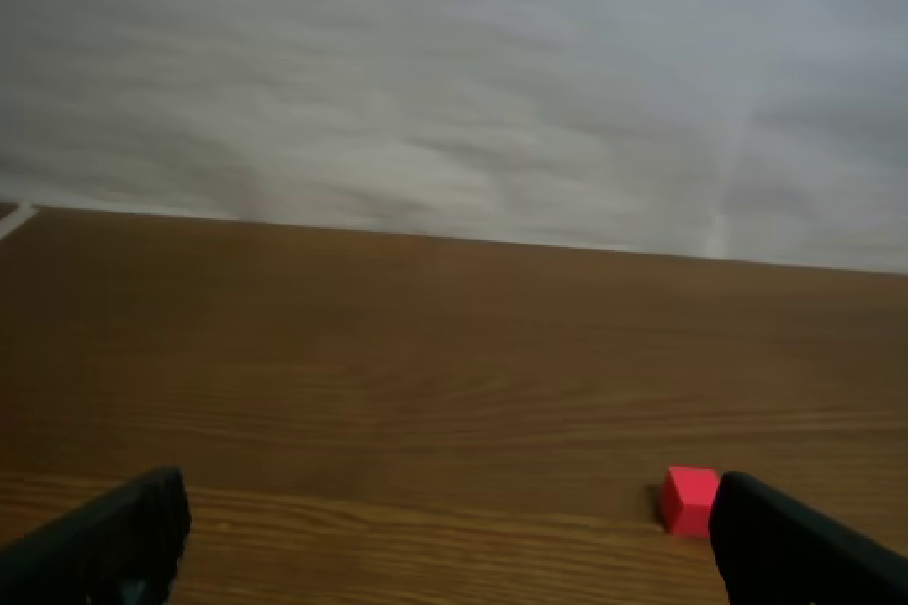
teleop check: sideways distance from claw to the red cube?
130 mm right
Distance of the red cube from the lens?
305 mm
